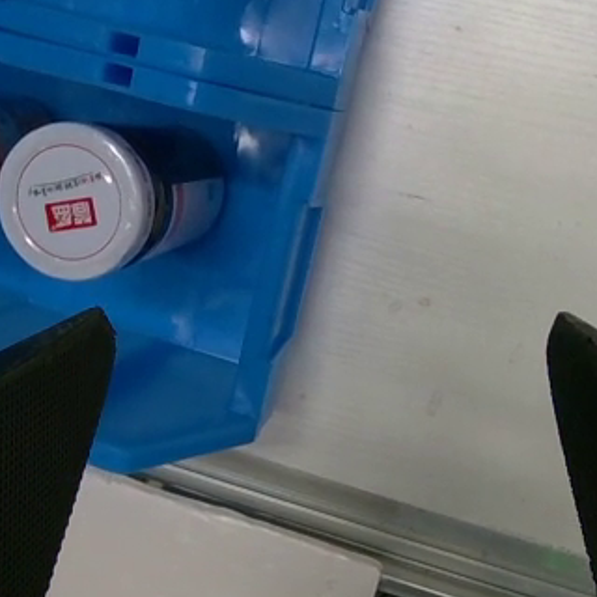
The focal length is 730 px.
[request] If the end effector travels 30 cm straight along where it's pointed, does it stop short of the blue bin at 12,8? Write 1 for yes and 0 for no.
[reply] 0
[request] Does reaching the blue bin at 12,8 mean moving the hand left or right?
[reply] left
